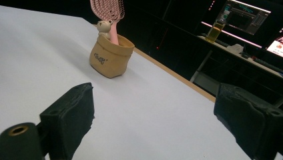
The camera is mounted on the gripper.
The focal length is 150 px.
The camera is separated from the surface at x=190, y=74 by 170.1 centimeters.
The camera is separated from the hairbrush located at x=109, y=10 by 31.5 centimeters.
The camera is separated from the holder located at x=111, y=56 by 28.6 centimeters.
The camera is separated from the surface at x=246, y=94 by 7.5 centimeters.
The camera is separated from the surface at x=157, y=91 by 33.8 centimeters.
